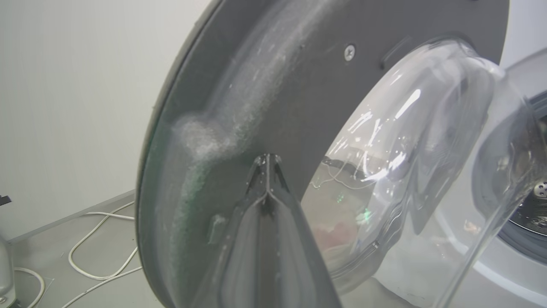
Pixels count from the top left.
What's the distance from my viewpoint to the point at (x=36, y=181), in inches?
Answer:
24.9
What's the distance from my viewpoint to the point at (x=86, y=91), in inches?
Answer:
24.8
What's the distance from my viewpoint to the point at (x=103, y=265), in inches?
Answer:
24.9
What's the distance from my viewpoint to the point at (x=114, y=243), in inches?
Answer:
27.7
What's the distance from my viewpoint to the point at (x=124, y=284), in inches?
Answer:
22.8
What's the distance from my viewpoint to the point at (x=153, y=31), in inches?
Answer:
25.4
